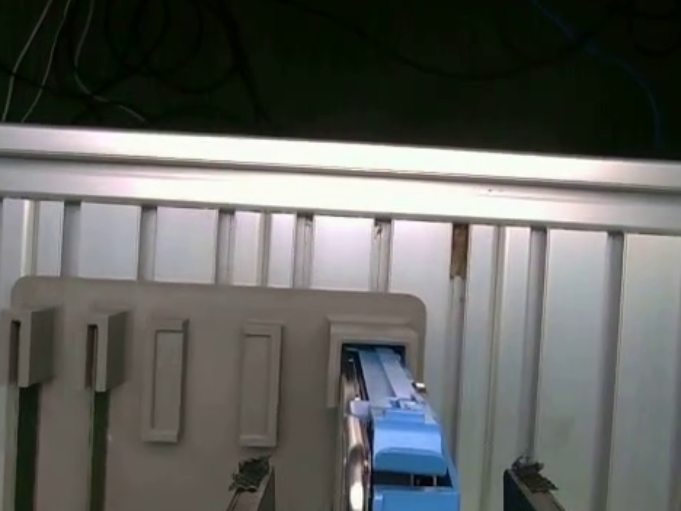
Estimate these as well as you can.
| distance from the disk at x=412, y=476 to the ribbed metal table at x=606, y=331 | 19.7 cm |
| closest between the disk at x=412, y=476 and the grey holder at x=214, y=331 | The disk |
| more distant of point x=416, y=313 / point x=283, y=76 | Point x=283, y=76 |
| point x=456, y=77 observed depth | 110.9 cm |
